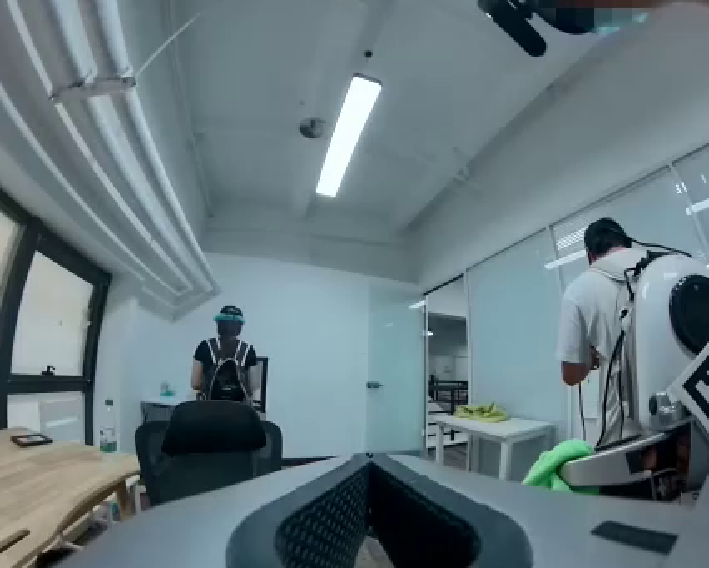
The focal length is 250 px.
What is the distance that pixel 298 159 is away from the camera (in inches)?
107.45

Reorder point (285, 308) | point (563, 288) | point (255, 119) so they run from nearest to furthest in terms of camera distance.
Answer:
point (563, 288) < point (255, 119) < point (285, 308)

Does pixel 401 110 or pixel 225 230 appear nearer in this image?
pixel 401 110

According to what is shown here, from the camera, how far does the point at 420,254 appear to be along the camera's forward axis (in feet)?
12.721

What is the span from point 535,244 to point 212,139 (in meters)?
3.305

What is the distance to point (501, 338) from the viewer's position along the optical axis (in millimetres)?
2190

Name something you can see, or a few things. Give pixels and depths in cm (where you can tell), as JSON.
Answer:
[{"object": "bright strip ceiling light", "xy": [348, 135], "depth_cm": 190.7}, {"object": "glass partition", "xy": [506, 347]}]

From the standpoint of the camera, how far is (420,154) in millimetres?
2735

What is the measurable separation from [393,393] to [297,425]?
4.291 ft

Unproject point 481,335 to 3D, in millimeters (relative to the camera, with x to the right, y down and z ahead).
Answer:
(1368, 520, 2453)

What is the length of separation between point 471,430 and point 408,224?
305.3 cm

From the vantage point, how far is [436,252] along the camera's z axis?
3.472 metres

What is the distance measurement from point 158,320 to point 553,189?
4.028 m

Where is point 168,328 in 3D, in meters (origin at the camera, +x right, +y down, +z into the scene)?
(-2.169, 0.437, 2.563)

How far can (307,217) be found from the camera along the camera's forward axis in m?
3.613

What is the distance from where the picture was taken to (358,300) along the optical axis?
11.157ft

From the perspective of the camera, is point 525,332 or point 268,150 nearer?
point 525,332

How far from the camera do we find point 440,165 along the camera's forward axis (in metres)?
2.808
